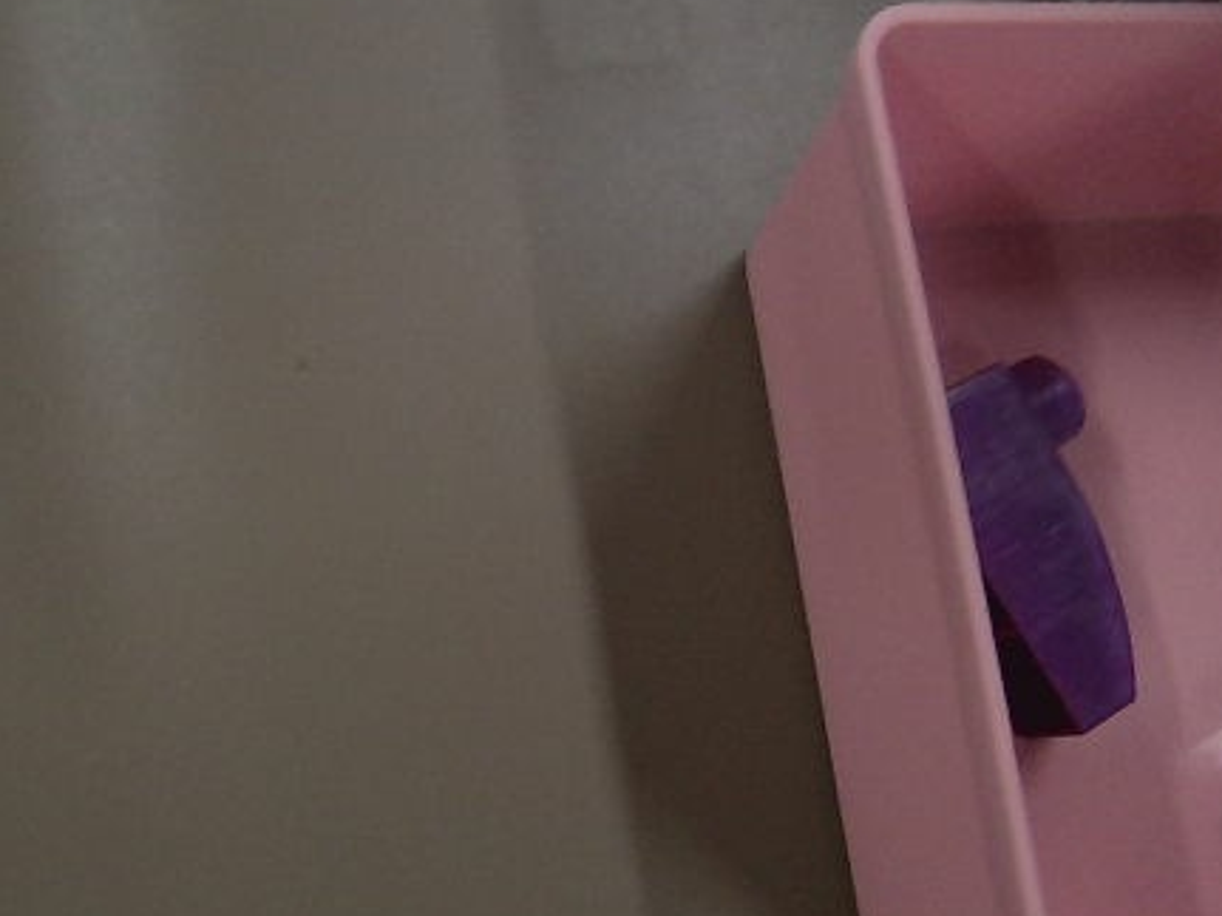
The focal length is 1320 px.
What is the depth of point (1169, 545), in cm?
39.2
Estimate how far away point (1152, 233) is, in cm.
41.0
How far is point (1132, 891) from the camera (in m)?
0.373
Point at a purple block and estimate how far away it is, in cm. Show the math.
Location: (1053, 588)
Endpoints: (1008, 368), (1080, 729)
Apparent size = sqrt((1080 - 1008)^2 + (729 - 368)^2) = 368 px
Real size: about 9.8 cm
Depth = focal length * real size / apparent size = 1320 * 9.8 / 368 = 35.2 cm
